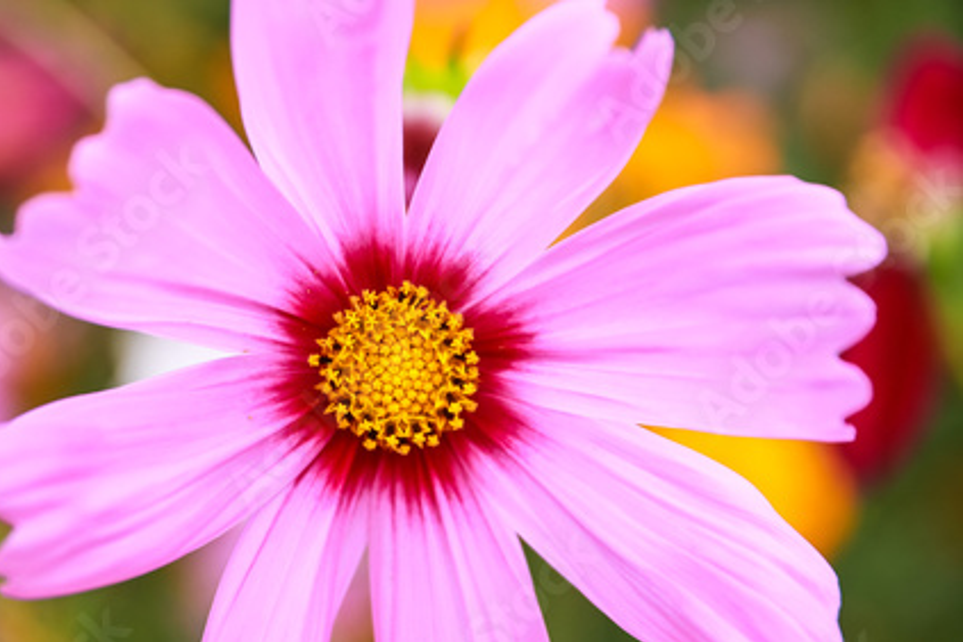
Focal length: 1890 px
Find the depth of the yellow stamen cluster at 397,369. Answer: I'd estimate 181mm.
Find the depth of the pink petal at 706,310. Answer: I'd estimate 172mm.
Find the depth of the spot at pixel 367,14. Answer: I'd estimate 165mm.
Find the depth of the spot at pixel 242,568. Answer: I'd estimate 174mm.
